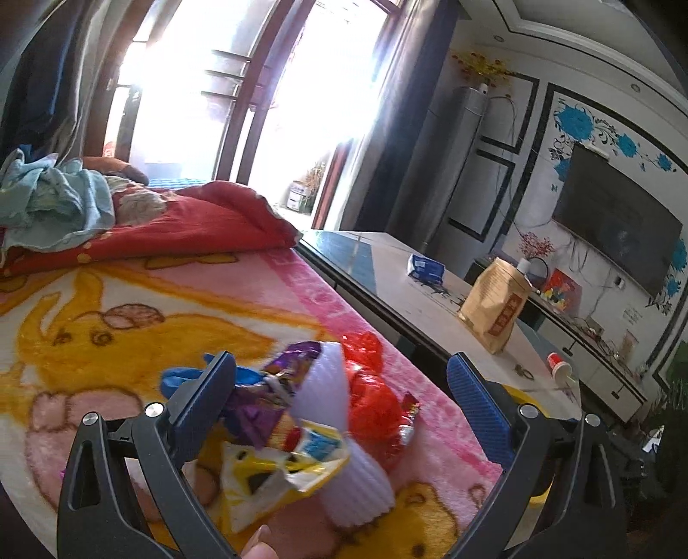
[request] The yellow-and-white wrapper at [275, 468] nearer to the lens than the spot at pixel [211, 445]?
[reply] yes
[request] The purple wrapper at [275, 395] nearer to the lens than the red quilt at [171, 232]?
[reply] yes
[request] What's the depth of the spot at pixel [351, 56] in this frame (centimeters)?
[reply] Roughly 178.9 cm.
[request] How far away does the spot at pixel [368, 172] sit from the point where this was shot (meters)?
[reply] Approximately 1.764 m.
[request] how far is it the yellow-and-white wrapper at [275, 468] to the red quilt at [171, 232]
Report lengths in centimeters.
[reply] 39.1 cm
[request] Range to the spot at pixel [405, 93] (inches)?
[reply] Its depth is about 58.9 in.
